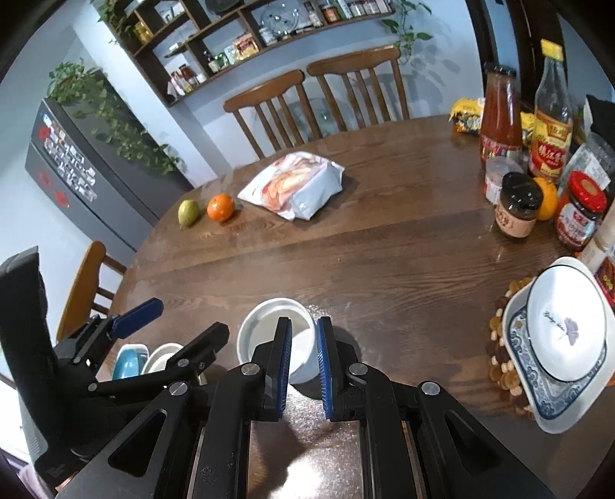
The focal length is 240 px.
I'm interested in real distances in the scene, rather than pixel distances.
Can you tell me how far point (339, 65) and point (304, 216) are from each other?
2.966ft

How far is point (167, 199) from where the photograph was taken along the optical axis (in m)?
1.29

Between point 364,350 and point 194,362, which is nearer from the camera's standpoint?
point 194,362

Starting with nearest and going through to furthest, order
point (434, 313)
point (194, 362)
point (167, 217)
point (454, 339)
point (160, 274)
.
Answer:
1. point (194, 362)
2. point (454, 339)
3. point (434, 313)
4. point (160, 274)
5. point (167, 217)

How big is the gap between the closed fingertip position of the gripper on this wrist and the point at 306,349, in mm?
131

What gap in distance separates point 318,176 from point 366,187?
8.8 cm

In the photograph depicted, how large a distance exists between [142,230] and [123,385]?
57.97 inches

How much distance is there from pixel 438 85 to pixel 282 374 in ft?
4.78

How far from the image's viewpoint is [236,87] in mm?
1017

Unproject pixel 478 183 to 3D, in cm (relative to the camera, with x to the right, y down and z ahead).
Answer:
(26.6, -12.3, 27.8)

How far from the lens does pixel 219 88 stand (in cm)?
101.3

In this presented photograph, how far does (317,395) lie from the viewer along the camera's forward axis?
0.720ft

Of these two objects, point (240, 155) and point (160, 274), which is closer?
point (160, 274)

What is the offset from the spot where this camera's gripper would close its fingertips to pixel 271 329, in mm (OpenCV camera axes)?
(-37, 34, 114)

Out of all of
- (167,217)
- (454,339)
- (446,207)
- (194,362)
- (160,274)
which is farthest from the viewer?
(167,217)

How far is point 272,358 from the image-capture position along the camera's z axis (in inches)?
3.56

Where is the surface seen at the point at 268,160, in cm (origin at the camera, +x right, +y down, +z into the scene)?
(-9.5, -26.1, 56.0)

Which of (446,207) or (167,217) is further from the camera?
(167,217)

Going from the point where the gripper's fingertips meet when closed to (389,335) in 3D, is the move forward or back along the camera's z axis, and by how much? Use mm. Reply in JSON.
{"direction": "forward", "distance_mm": 98}

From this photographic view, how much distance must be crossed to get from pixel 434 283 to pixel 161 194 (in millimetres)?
1512

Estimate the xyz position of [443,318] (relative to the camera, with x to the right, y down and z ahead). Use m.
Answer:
(0.143, 0.057, 0.211)

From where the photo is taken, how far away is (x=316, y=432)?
196mm

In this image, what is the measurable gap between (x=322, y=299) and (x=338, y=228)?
0.11 meters

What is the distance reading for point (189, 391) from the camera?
0.07 metres

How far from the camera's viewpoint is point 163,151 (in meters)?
1.18

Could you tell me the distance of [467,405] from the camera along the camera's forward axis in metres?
0.15

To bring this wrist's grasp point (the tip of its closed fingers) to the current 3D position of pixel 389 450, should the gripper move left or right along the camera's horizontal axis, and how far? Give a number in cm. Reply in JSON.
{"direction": "right", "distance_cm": 2.1}
